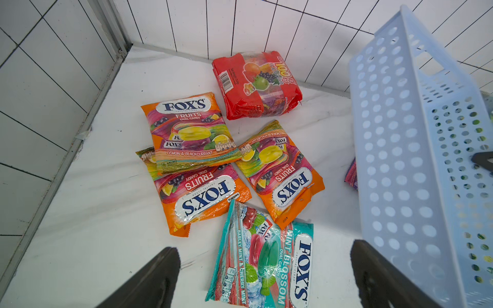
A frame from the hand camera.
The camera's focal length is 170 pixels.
Which half of the photo could be discarded by mistake without losing the part of the basket at (x=423, y=125), right or left?
Answer: left
Does dragging the marble leftward take it away from the middle of the image?
Answer: yes
Would lifting the basket at (x=423, y=125) straight up in the picture leave it on the left side of the image?
Answer: no
If the gripper moved a little to the left in this view, would it get closer to the marble?
Answer: yes
